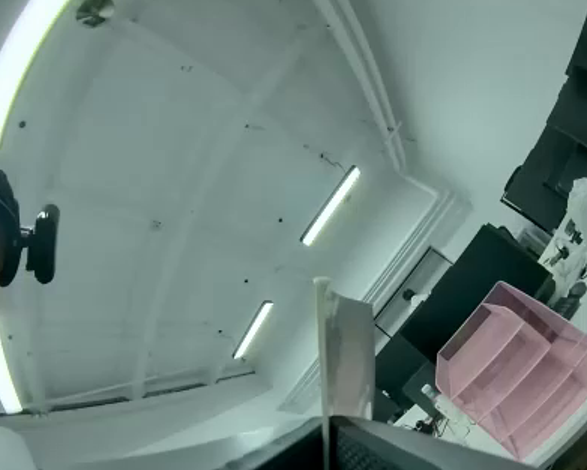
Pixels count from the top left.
Question: Estimate how far from the lens pixel (267,371) is.
Answer: 12.7 ft.

Question: Estimate how far from the lens pixel (413,207) is.
Answer: 10.1 ft.

Question: Estimate how far from the lens pixel (288,274) is.
Answer: 11.5 ft.

Question: Estimate how far from the lens pixel (231,188) is.
Answer: 7.9 ft.

Question: Estimate how far from the lens pixel (273,347) is.
Answer: 12.6 ft.

Question: Estimate how far from the lens pixel (203,307) is.
Answer: 9.3 ft.

Question: Distance of pixel (407,104) from the lens?
Answer: 7.7 ft.

